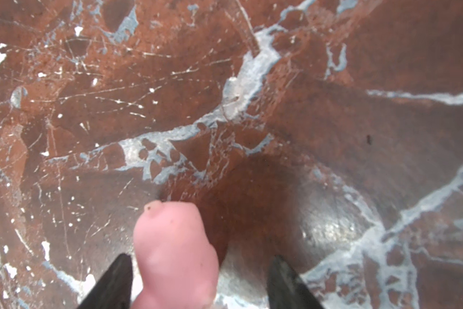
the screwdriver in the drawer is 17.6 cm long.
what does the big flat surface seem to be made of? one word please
marble

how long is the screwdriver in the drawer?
the screwdriver is 17.6 cm long.

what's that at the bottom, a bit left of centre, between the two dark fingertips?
a smooth, rounded pink object

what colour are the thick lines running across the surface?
they're a pale greyish white.

how far sideways is the point at 173,264 from the tool tip
Answer in cm. Just the number. Use signs: + is right.
-0.8

